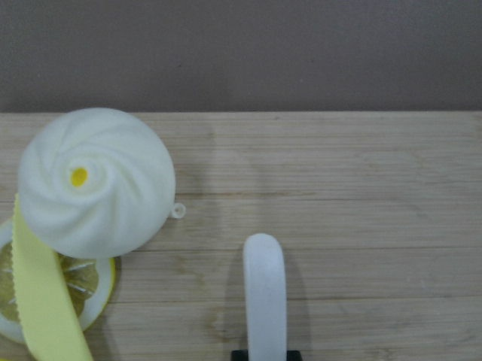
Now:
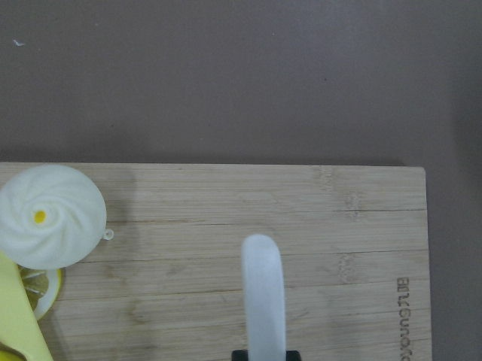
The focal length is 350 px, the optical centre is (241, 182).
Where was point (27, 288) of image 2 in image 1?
[70, 284]
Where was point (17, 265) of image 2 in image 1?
[56, 253]
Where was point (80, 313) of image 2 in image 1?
[141, 323]
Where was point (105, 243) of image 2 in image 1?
[173, 224]
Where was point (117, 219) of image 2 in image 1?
[189, 191]
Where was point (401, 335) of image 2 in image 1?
out of view
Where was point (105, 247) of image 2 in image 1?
[173, 230]
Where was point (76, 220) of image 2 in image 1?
[132, 185]
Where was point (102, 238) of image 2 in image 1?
[170, 217]
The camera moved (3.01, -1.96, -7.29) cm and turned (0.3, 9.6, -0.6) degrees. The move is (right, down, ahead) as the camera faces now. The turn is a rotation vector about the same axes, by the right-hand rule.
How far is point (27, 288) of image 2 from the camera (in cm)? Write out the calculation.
In image 1: (70, 284)
Lens distortion: small
Without the rotation = (70, 284) rotated by (-0.3, -9.6, 0.6) degrees = (-12, 295)
Disparity in x = -12 − 27 = -39 px
Pixels from centre = -12 − 241 = -253 px
Depth = (focal length × move right − pixels from centre × move ahead) ÷ disparity = (350 × 3.01 − (-253) × (-7.29)) ÷ (-39) = (1053.5 − 1844.37) ÷ (-39) = -790.87 ÷ (-39) = 20.3 cm
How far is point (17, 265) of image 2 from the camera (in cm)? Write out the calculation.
In image 1: (56, 253)
Lens distortion: small
Without the rotation = (56, 253) rotated by (-0.3, -9.6, 0.6) degrees = (-28, 261)
Disparity in x = -28 − 17 = -45 px
Pixels from centre = -28 − 241 = -269 px
Depth = (focal length × move right − pixels from centre × move ahead) ÷ disparity = (350 × 3.01 − (-269) × (-7.29)) ÷ (-45) = (1053.5 − 1961.01) ÷ (-45) = -907.51 ÷ (-45) = 20.2 cm
